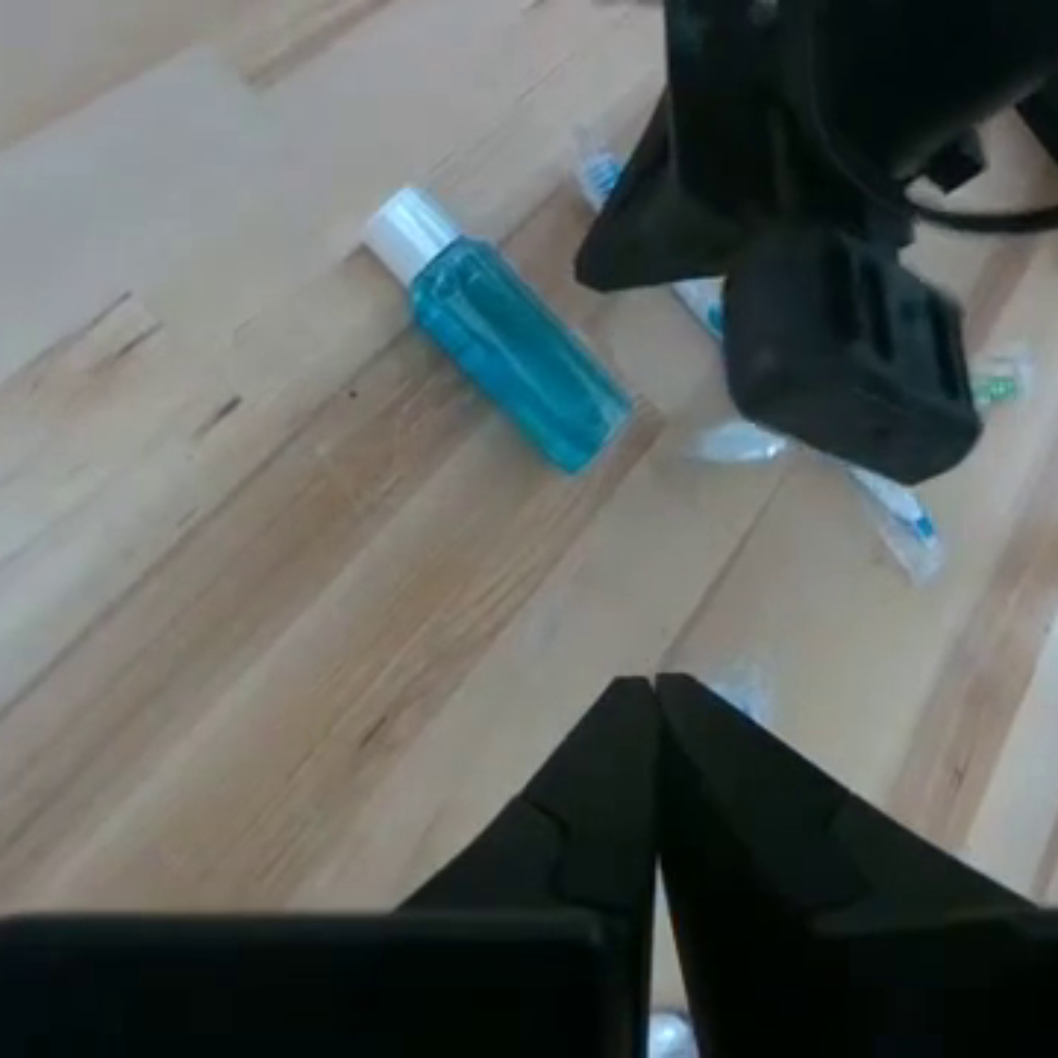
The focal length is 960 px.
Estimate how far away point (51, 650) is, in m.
0.212
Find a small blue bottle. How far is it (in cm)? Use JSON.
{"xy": [480, 310], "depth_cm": 26.9}
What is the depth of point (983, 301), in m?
0.414
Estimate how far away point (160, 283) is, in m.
0.243
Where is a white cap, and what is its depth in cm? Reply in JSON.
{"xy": [412, 233], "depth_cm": 26.5}
